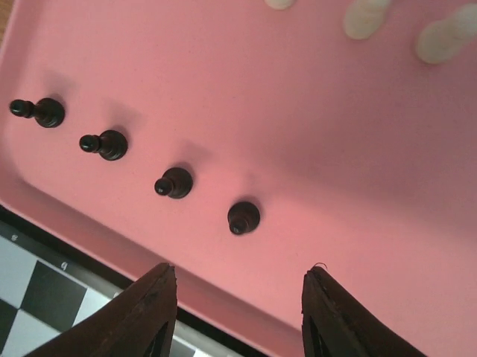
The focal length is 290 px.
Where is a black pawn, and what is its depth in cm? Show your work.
Location: (109, 144)
Edge pixels: (80, 145), (127, 145)
Apparent size = 127 − 80 = 47 px
True size ≈ 2.3 cm
Distance = focal length × true size ÷ apparent size = 290 × 2.3 ÷ 47 = 14.2 cm
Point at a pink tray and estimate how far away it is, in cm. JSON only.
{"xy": [346, 135], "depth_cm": 13.2}
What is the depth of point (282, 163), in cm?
13.8
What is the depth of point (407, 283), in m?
0.134
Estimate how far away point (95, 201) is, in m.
0.156
